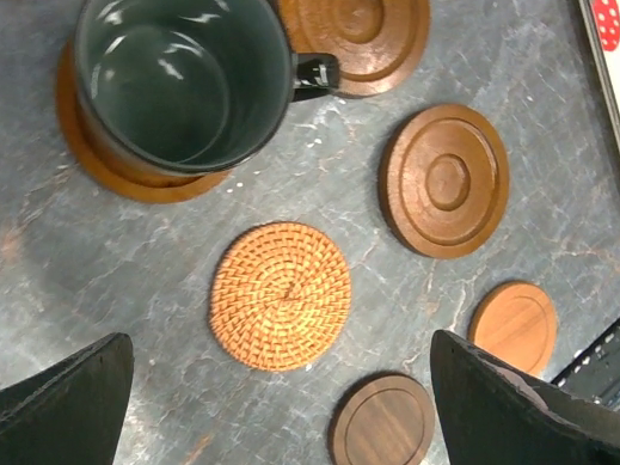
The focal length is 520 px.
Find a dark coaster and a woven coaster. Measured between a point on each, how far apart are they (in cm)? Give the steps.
Dark coaster: at (382, 430), depth ≈ 38.3 cm
Woven coaster: at (280, 295), depth ≈ 33.7 cm
Offset across the image ≈ 12.7 cm
Depth offset = 38.3 - 33.7 = 4.6 cm
Total distance = sqrt(offset across the image^2 + depth offset^2) = sqrt(12.7^2 + 4.6^2) = 13.5 cm
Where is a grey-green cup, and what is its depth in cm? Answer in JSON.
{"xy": [180, 79], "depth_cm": 28.9}
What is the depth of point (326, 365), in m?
0.365
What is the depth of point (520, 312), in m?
0.417
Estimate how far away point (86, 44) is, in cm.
20.3
